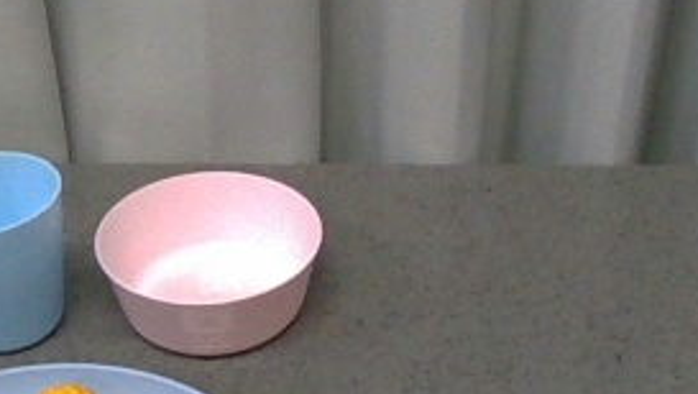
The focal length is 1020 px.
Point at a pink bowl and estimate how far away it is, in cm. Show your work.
Location: (208, 254)
Edge pixels: (100, 263), (313, 263)
Apparent span = 313 - 100 = 213 px
Real span ~ 11.3 cm
Distance from the camera = focal length * real span / apparent span = 1020 * 11.3 / 213 = 54.1 cm
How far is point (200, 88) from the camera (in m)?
0.662
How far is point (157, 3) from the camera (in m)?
0.634
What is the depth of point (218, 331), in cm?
50.6
